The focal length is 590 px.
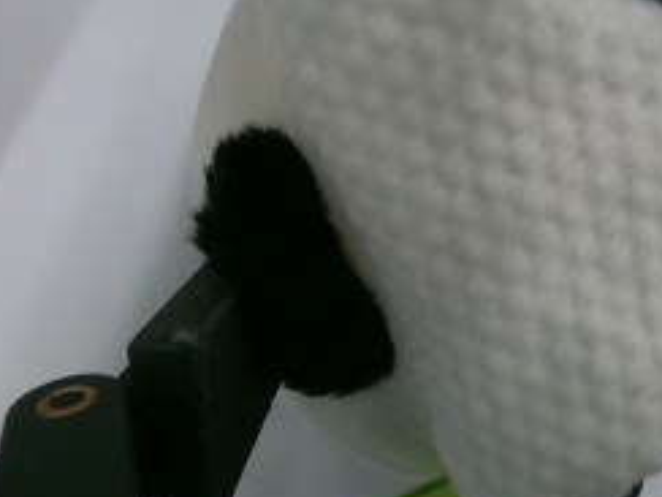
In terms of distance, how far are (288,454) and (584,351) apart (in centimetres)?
12.0

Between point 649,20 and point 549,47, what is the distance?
0.039 feet

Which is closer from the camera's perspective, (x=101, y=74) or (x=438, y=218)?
(x=438, y=218)

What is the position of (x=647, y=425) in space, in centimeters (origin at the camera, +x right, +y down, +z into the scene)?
(4.0, 2.3, 7.1)

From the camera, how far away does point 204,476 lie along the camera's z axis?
7.7cm

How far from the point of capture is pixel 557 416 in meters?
0.074

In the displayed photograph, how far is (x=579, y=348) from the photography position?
7.0 cm

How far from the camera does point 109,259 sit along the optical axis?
7.65 inches

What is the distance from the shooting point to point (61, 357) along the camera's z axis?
18.2 centimetres

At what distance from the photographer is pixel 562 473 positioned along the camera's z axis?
0.077 meters

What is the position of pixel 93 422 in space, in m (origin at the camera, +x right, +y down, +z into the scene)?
(-0.025, 0.018, 0.068)

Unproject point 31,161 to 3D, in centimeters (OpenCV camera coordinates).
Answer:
(-9.5, -2.8, 20.6)

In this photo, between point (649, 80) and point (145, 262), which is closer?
point (649, 80)

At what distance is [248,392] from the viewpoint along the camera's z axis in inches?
3.48

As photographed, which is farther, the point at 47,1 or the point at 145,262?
the point at 47,1

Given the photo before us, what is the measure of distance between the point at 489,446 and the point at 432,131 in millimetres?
45

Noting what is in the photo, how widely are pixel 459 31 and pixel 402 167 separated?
0.059 feet

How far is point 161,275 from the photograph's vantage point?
0.193m

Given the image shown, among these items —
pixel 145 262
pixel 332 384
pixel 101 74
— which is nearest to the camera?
pixel 332 384

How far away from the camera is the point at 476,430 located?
82 millimetres

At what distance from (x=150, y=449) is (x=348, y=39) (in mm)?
56

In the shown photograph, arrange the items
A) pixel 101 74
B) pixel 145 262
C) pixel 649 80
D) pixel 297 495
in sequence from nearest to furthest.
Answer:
1. pixel 649 80
2. pixel 297 495
3. pixel 145 262
4. pixel 101 74
